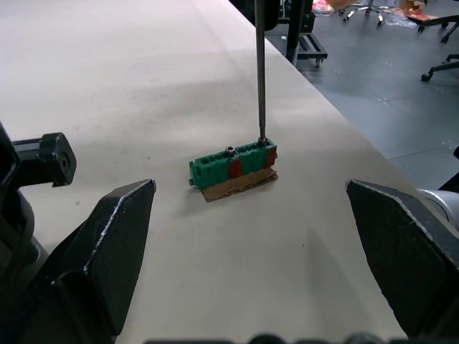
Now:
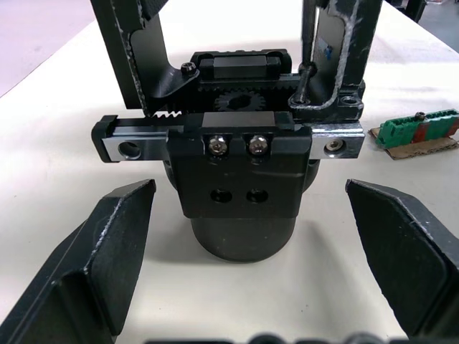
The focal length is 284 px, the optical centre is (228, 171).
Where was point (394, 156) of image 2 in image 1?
[207, 198]
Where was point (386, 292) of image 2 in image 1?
on the gripper
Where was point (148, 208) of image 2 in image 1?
on the gripper
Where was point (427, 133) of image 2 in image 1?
[243, 168]
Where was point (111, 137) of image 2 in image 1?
moved
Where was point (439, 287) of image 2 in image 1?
on the gripper
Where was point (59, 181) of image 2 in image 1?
out of view
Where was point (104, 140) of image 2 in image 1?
moved
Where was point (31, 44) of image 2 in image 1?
out of view
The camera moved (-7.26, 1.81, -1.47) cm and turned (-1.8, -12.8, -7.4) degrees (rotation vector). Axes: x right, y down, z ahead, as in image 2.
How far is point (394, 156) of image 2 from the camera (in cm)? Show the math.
In image 1: (207, 198)
Lens distortion: small
Corrected for the turn = (207, 198) rotated by (1.8, 12.8, 7.4) degrees = (268, 190)
Disparity in x = 268 − 394 = -126 px
Pixels from centre = 268 − 228 = 40 px
Depth = (focal length × move right − pixels from centre × move ahead) / disparity = (284 × (-7.26) − 40 × (-1.47)) / (-126) = (-2061.84 − (-58.8)) / (-126) = -2003.04 / (-126) = 15.9 cm
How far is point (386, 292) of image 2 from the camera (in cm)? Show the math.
In image 1: it moves with the camera, so can't triangulate
Depth by eye ≈ 7.7 cm
